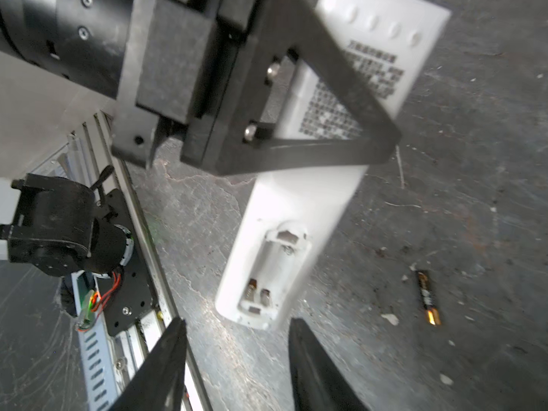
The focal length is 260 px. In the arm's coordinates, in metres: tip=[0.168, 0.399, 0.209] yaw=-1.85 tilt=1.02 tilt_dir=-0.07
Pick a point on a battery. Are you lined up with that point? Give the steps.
Battery: pixel (428, 297)
Spot straight below the gripper: (275, 333)
Gap right in the picture: about 0.122 m
Gap up in the picture: about 0.028 m
Picture right, in the arm's axes = (cos(yaw), sin(yaw)) = (cos(-1.85), sin(-1.85)) = (-0.276, -0.961)
Picture up, in the arm's axes = (-sin(yaw), cos(yaw)) = (0.961, -0.276)
Move = gap right * picture right + gap up * picture up = 0.122 * (-0.276, -0.961) + 0.028 * (0.961, -0.276) = (-0.007, -0.125) m
Target = tip + move = (0.168, 0.399) + (-0.007, -0.125) = (0.161, 0.274) m
Distance to move = sqrt((-0.007)^2 + (-0.125)^2) = 0.125 m
Lined up (within 0.02 m)? 0.125 >= 0.02, so no
